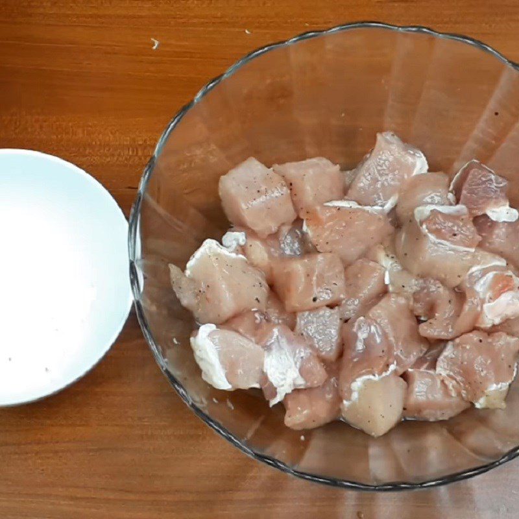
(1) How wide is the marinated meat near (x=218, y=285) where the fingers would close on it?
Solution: About 0.033 m.
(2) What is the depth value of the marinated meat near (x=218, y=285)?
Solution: About 0.399 m.
